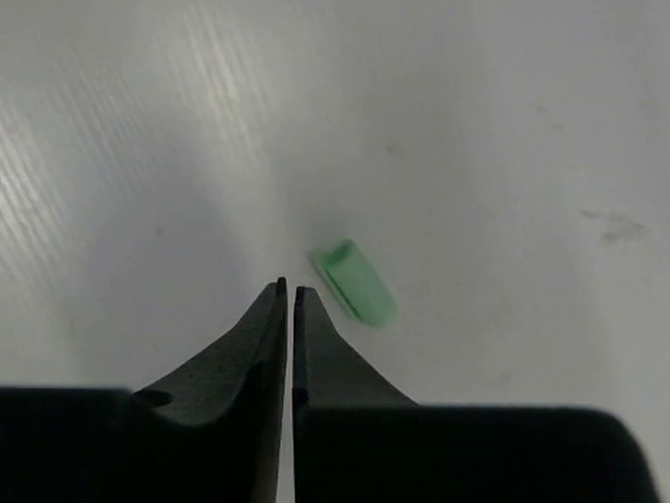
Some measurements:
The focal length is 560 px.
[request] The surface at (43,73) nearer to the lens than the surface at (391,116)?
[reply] Yes.
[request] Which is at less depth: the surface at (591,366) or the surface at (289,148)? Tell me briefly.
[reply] The nearer one is the surface at (289,148).
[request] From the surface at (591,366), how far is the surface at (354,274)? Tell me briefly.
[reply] About 16.3 centimetres apart.
